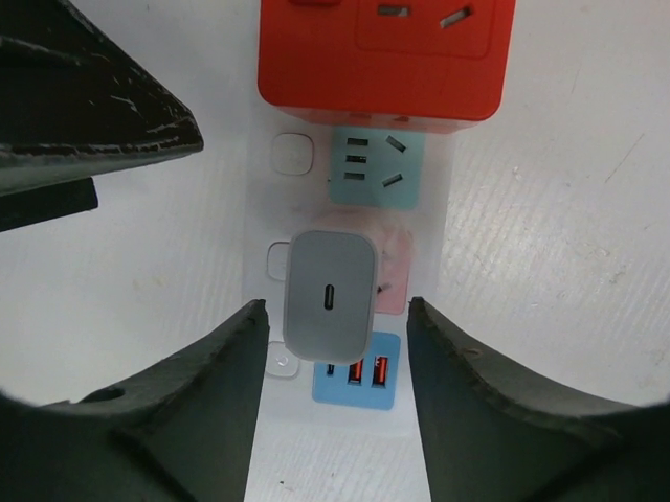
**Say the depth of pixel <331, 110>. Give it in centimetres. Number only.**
11.0

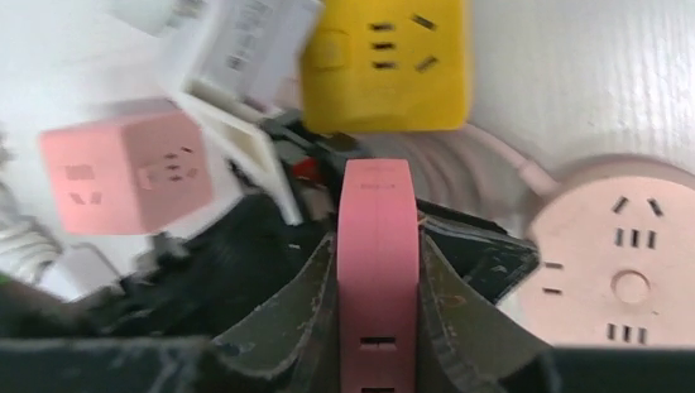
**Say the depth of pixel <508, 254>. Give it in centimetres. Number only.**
22.6

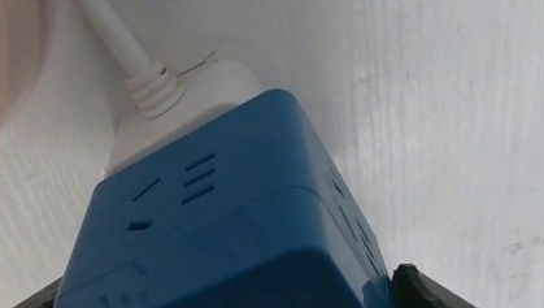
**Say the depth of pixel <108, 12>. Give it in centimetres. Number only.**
15.5

